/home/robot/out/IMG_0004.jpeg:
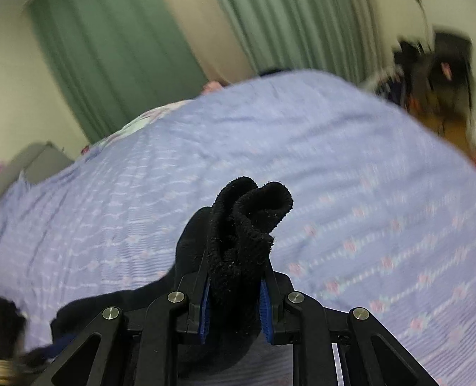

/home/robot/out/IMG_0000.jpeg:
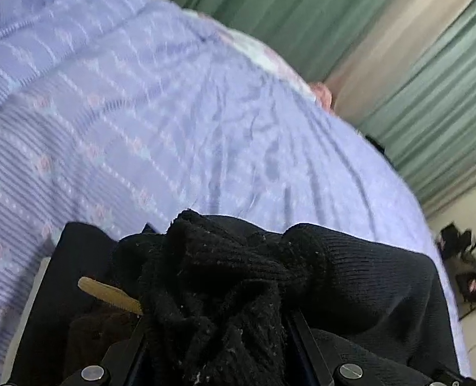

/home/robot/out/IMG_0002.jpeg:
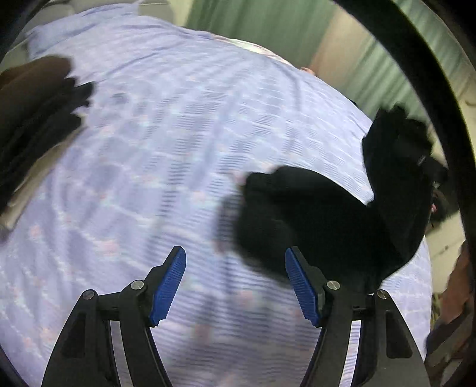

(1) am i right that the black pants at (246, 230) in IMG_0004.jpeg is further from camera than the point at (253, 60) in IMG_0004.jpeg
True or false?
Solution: false
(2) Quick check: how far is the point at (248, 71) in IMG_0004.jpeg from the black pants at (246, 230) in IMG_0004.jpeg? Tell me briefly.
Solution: roughly 1.98 m
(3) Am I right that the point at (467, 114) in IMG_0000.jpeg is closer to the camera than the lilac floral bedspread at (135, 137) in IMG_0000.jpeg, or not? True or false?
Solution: false
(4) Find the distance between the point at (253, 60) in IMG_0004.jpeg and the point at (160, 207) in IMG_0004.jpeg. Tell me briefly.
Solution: approx 1.71 m
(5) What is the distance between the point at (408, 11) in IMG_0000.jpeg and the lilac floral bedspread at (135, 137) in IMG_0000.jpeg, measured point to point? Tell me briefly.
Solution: Roughly 2.14 m.
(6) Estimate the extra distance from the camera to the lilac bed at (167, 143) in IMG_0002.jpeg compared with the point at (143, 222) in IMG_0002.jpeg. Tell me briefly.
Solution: About 0.07 m further away.
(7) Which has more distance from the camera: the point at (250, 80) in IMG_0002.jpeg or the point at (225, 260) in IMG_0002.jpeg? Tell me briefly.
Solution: The point at (250, 80) in IMG_0002.jpeg is the farther one.
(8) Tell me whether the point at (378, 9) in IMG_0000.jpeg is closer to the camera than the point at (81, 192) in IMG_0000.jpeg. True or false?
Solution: false
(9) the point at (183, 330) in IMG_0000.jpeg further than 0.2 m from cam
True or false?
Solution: false
